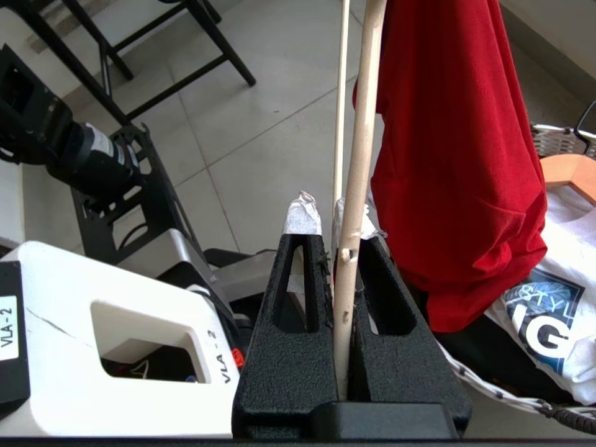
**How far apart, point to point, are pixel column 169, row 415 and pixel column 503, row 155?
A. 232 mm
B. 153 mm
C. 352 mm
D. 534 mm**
C. 352 mm

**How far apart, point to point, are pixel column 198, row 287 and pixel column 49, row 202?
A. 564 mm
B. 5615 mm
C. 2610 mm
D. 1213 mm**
D. 1213 mm

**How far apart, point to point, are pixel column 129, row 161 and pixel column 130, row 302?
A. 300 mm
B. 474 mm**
A. 300 mm

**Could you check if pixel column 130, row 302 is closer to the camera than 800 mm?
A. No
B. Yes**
B. Yes

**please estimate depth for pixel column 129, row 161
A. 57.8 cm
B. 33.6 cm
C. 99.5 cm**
A. 57.8 cm

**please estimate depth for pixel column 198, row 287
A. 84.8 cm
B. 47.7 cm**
B. 47.7 cm

